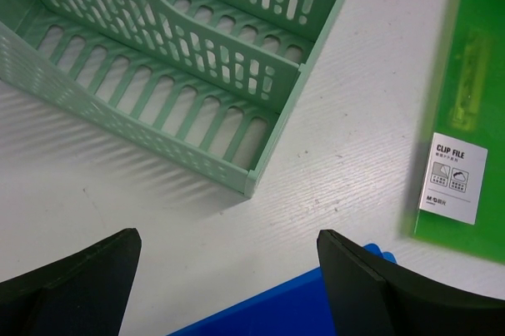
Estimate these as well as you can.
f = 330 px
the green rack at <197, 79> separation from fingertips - 19.4 cm
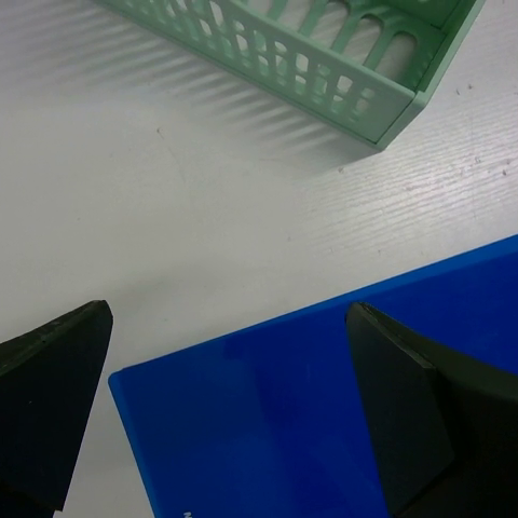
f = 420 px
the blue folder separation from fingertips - 16.1 cm
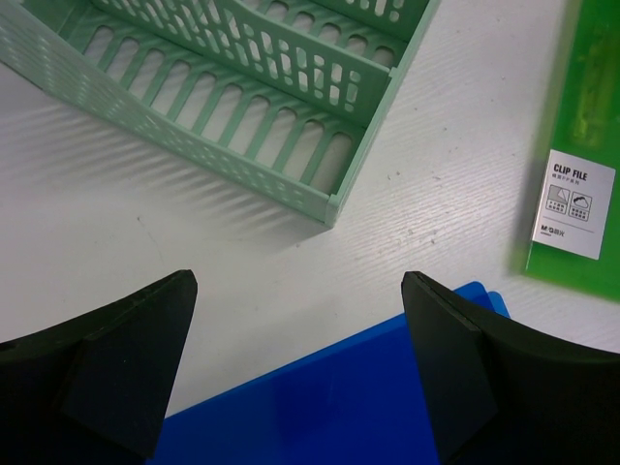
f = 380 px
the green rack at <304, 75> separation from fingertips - 16.9 cm
